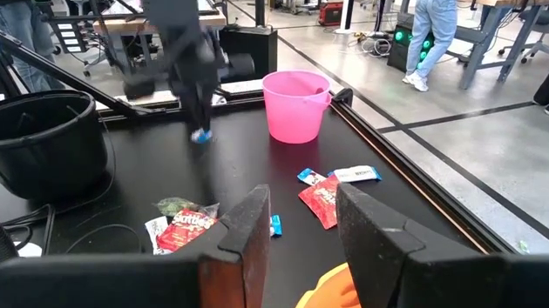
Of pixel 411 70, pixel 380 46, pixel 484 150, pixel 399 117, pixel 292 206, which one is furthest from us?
pixel 380 46

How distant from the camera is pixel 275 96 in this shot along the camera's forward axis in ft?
1.795

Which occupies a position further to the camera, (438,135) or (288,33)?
(288,33)

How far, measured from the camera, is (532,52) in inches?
142.51

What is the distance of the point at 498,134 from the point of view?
7.486 ft

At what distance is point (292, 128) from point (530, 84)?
3.816m

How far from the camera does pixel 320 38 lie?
461.7 cm

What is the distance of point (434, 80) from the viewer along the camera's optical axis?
3.198 meters

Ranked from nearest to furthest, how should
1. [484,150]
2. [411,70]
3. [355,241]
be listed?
[355,241] → [484,150] → [411,70]

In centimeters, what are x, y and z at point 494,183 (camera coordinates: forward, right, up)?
(179.5, 140.7, -18.7)

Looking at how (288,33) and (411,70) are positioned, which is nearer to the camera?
(411,70)

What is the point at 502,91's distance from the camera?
295.4 centimetres

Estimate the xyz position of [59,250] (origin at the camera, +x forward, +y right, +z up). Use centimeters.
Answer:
(39.4, -30.0, -13.5)

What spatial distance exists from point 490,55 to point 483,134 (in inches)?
71.81

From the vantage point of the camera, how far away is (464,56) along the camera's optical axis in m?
3.333

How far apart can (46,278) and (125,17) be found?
245.3 centimetres

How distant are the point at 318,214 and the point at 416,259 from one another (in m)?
0.395

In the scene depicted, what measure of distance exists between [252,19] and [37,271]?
195.62 inches

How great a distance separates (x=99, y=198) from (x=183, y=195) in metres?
0.140

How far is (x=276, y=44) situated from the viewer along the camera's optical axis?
109.91 inches

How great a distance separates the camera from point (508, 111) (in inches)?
102.53

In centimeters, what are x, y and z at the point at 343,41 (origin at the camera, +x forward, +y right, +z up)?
(451.2, 111.1, 181.0)

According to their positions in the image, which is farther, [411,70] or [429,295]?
[411,70]
